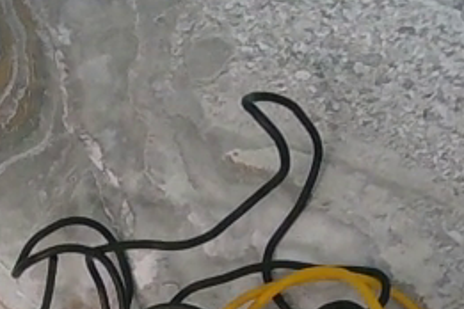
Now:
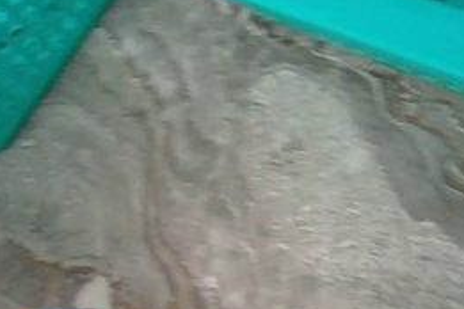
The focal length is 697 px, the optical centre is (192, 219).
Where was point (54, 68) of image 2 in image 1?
out of view
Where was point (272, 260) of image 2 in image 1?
[163, 10]
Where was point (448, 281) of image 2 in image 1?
[439, 71]
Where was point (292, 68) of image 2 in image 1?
out of view
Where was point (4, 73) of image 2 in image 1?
out of view
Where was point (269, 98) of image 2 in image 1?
out of view
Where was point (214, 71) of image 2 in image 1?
out of view
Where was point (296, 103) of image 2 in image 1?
out of view
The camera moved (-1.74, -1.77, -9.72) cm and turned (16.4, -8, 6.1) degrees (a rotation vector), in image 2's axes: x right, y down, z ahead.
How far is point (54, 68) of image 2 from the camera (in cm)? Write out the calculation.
In image 1: out of view, so can't triangulate
Depth ≈ 36.4 cm
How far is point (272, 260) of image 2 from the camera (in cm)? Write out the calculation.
In image 1: (163, 10)
Lens distortion: small
With the camera's turn undone = (163, 10) rotated by (-16.4, 8, -6.1) degrees = (249, 214)
Disparity in y = 214 - 260 = -46 px
Pixels from centre = 214 - 219 = -5 px
Depth = (focal length × move down - pixels from centre × move ahead) / disparity = (697 × (-1.77) - (-5) × (-9.72)) / (-46) = (-1233.69 - 48.6) / (-46) = -1282.29 / (-46) = 27.9 cm
